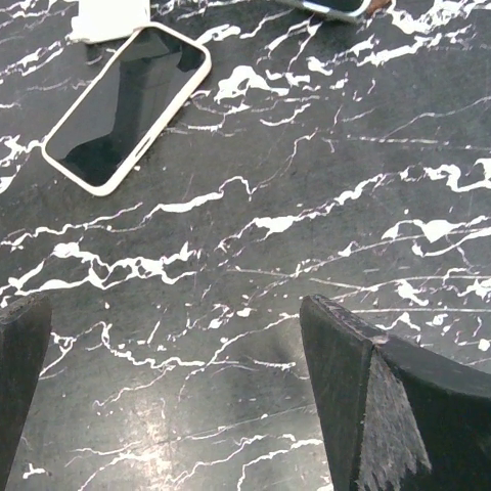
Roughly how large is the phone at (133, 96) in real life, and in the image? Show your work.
Actual size ≈ 15.2 cm
Edges: (69, 177), (183, 35)
Size in the image = √((183 - 69)² + (177 - 35)²) = 182 px
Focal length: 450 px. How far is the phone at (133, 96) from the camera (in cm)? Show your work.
Distance from the camera = focal length · actual size / size in the image = 450 · 15.2 / 182 = 37.6 cm
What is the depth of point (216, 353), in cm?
30.8
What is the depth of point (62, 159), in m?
0.361
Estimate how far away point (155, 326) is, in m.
0.321
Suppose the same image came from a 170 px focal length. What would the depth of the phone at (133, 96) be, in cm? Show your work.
Distance from the camera = focal length · actual size / size in the image = 170 · 15.2 / 182 = 14.2 cm
